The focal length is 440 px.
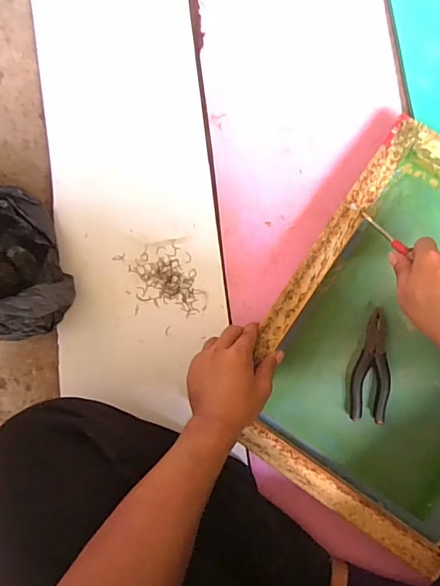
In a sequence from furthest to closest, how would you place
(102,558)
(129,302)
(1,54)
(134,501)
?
(1,54)
(129,302)
(134,501)
(102,558)

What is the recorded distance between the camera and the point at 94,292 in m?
0.630

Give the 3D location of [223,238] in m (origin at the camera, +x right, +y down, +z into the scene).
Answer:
(0.006, -0.075, 0.616)

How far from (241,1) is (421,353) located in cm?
55.8

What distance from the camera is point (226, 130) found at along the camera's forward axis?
630 millimetres

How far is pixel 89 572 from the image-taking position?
0.356 meters

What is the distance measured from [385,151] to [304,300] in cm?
22.0

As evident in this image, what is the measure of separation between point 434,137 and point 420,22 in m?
0.179

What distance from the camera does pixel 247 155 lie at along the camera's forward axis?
623mm

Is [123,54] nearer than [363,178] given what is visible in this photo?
No

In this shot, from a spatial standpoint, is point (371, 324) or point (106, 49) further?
point (106, 49)

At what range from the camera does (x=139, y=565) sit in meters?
0.359

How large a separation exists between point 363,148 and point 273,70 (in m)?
0.175

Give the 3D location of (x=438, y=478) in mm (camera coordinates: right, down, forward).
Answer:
(279, 237, 540)

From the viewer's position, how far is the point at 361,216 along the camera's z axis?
0.564 meters

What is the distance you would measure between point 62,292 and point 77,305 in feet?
0.214

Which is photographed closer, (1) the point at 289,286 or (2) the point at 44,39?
(1) the point at 289,286

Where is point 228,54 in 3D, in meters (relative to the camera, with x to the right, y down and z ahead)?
(0.015, -0.338, 0.645)

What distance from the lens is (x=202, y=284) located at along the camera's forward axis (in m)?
0.615

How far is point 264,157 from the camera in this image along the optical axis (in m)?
0.621

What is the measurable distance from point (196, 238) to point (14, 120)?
0.328 metres

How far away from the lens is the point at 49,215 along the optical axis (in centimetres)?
63.8

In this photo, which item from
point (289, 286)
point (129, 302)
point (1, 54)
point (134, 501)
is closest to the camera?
point (134, 501)
